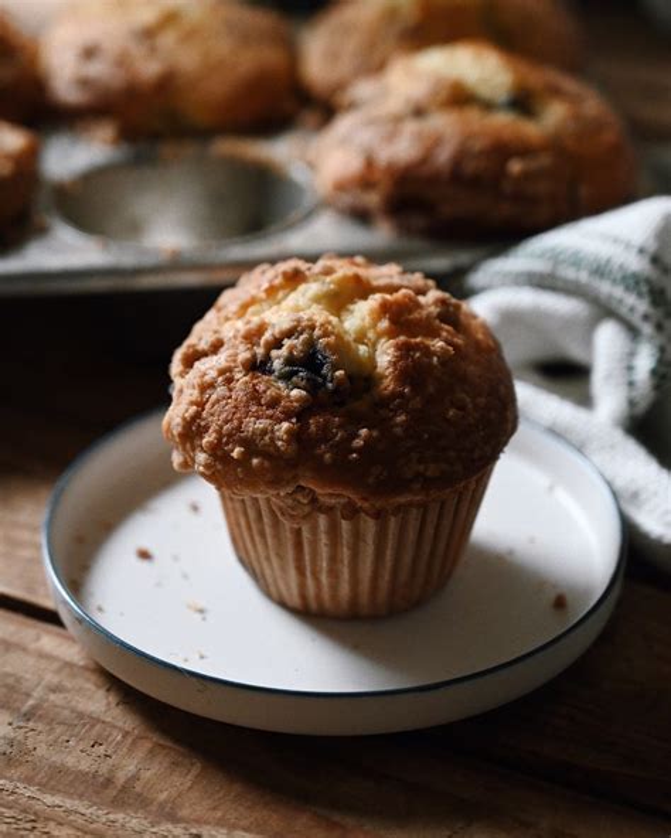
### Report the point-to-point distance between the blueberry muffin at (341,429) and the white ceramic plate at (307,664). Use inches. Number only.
2.4

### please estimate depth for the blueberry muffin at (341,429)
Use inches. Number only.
15.6

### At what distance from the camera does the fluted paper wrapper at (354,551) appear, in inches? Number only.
16.5

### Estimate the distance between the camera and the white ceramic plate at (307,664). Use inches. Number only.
16.4

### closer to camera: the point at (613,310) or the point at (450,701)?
point at (450,701)

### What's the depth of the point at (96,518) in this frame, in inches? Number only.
18.3

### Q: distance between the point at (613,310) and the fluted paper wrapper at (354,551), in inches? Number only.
4.9

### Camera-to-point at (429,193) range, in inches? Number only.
21.3

